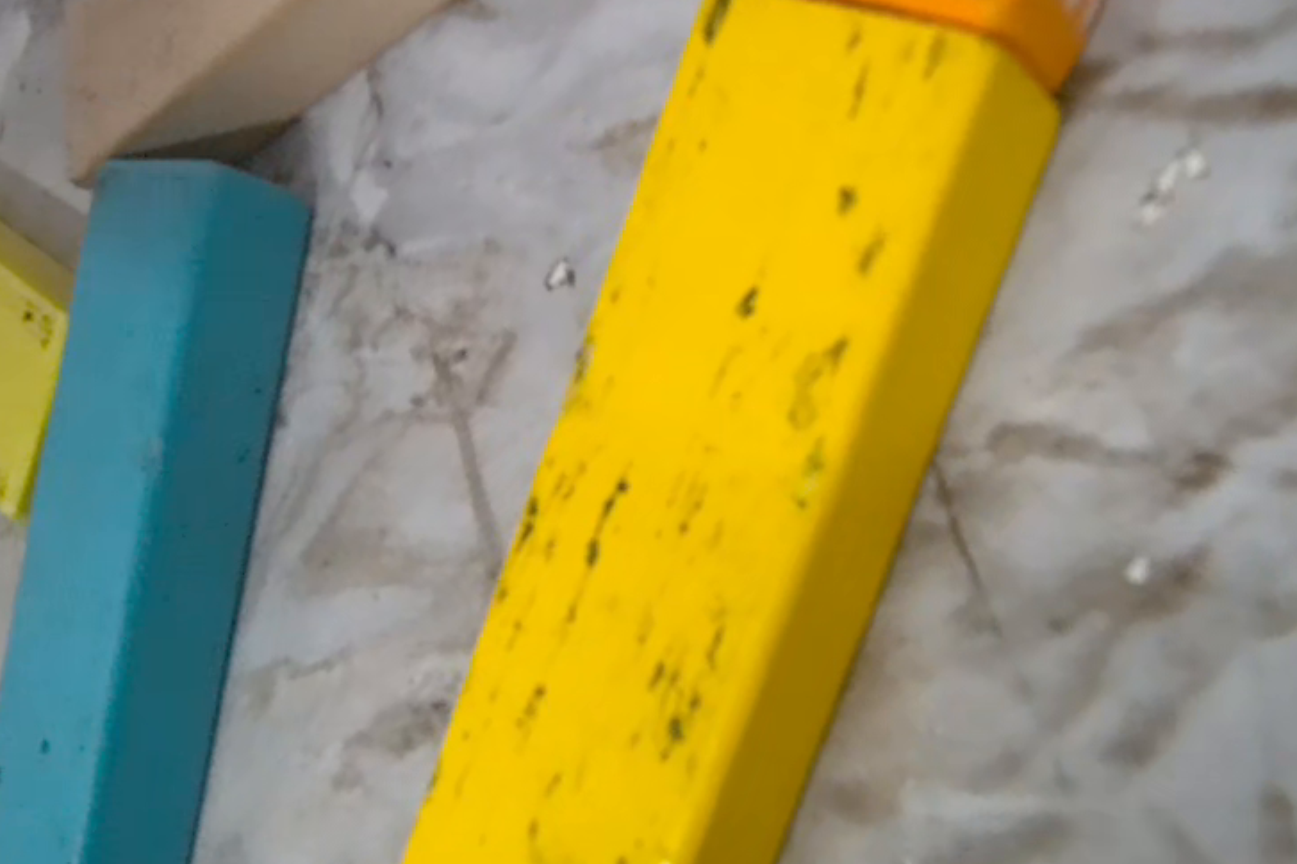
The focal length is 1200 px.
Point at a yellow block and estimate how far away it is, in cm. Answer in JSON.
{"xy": [853, 132], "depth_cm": 9.1}
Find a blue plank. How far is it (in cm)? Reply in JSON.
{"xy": [188, 281], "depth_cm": 14.6}
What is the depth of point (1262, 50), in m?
0.089
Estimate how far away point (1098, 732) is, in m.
0.090
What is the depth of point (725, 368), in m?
0.096
